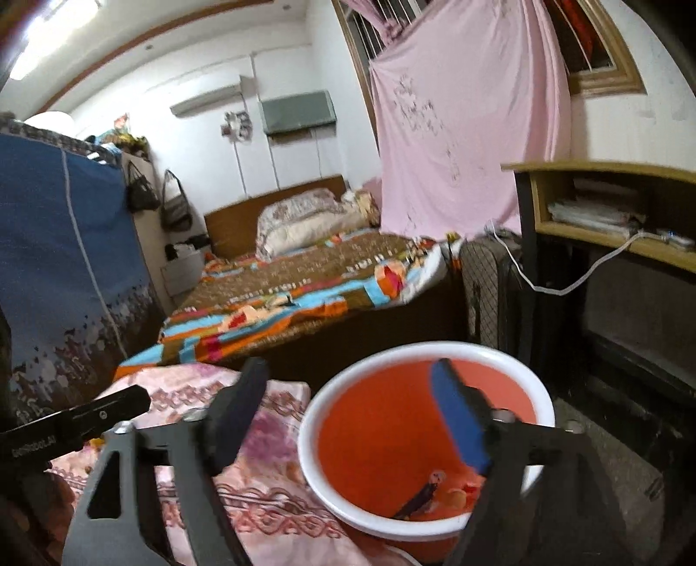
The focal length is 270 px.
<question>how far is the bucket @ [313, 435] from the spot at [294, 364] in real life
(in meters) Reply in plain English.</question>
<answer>In the real scene, the spot at [294, 364] and the bucket @ [313, 435] are separated by 0.447 m, point to point.</answer>
